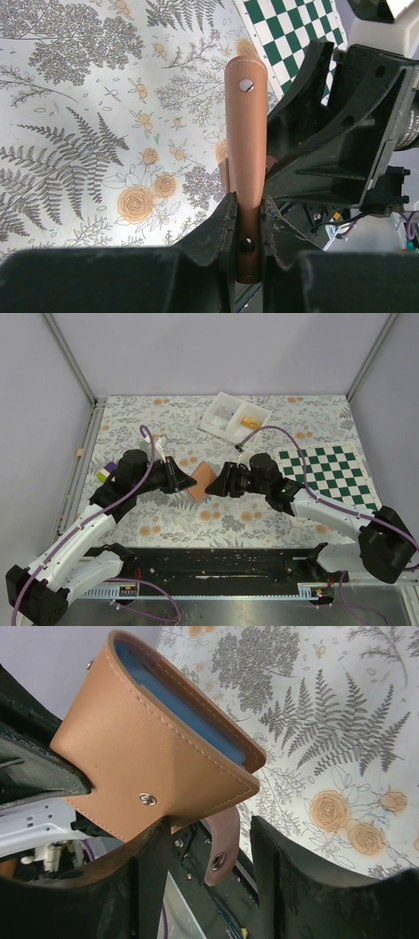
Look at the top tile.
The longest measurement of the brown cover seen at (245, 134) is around 103 mm.
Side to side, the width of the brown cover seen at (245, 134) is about 17 mm.
